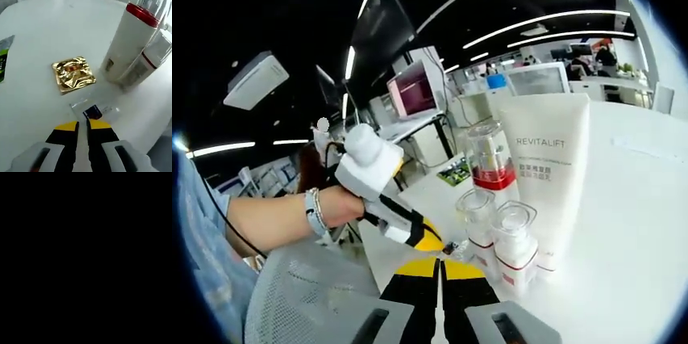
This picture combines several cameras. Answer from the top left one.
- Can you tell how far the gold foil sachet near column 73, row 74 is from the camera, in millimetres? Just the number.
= 160
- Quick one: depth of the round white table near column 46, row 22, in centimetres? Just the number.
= 25.4
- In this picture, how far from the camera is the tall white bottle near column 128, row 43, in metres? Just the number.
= 0.092
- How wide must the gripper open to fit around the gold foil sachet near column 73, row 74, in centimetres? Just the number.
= 6.4
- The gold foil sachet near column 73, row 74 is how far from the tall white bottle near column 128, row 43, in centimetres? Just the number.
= 10.2
